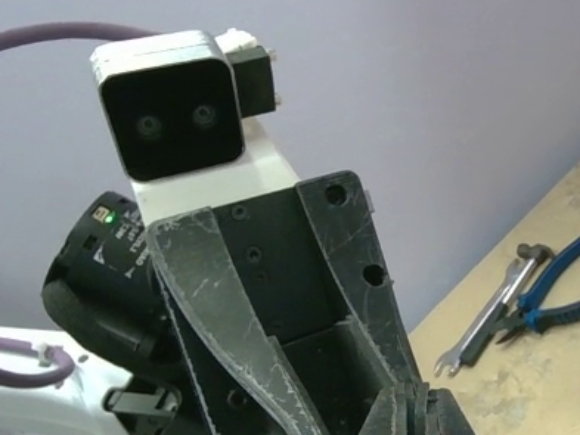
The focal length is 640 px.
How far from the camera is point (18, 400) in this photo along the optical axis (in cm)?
39.6

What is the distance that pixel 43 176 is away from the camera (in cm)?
68.7

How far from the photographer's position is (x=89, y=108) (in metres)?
0.681

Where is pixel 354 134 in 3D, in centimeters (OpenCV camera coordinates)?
(7.6, -9.4, 74.5)

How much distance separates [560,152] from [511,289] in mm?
237

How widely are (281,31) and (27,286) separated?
36.5cm

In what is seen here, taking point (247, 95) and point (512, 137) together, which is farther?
point (512, 137)

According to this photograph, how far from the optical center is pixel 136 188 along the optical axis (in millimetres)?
234

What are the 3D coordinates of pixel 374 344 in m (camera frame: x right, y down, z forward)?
(0.024, 0.037, 0.183)

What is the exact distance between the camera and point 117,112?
22.1cm

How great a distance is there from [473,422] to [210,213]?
1.553 ft

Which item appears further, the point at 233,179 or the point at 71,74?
the point at 71,74

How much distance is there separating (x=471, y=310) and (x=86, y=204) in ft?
1.399

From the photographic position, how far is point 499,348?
2.104 feet

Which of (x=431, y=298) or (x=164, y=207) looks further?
(x=431, y=298)

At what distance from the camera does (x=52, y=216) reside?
694 mm

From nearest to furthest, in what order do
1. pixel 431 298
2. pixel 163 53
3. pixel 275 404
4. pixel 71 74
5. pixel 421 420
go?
pixel 421 420, pixel 275 404, pixel 163 53, pixel 71 74, pixel 431 298

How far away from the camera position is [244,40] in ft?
0.767

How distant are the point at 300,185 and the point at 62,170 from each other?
0.519 m

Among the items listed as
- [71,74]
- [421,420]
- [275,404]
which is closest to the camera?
[421,420]

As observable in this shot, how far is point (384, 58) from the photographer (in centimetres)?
73.4

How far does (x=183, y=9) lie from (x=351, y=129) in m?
0.209

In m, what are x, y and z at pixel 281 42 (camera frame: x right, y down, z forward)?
(-0.005, -0.184, 0.707)
